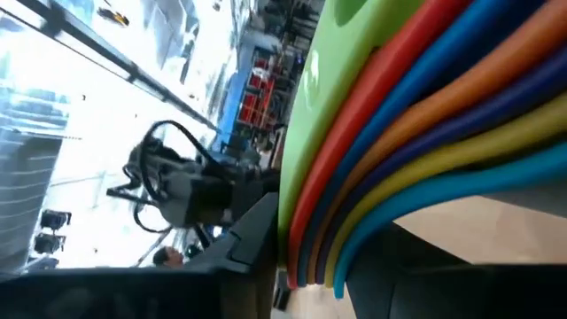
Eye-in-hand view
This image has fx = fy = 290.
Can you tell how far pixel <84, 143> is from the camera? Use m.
3.09 m.
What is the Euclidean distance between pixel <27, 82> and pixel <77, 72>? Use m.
0.52 m.
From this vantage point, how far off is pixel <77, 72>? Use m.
2.63 m.
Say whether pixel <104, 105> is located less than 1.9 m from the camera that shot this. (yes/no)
No.
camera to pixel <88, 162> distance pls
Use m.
3.30 m.
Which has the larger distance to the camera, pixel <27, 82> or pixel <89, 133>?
Pixel <89, 133>.
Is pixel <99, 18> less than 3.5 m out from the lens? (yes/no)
Yes.
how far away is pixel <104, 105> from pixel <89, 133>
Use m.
0.35 m.
